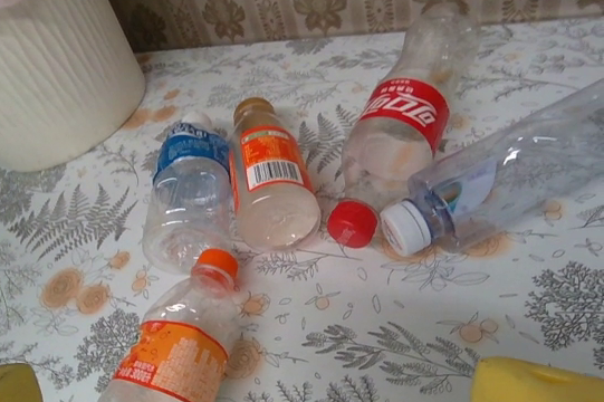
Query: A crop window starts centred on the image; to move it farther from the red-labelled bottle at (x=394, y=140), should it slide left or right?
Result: Left
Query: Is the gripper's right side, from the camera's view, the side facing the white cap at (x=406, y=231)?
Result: Yes
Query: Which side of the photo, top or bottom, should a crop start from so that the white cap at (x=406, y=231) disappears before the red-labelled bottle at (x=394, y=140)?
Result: Bottom
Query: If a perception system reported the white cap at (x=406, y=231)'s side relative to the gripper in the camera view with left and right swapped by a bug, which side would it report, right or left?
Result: Left
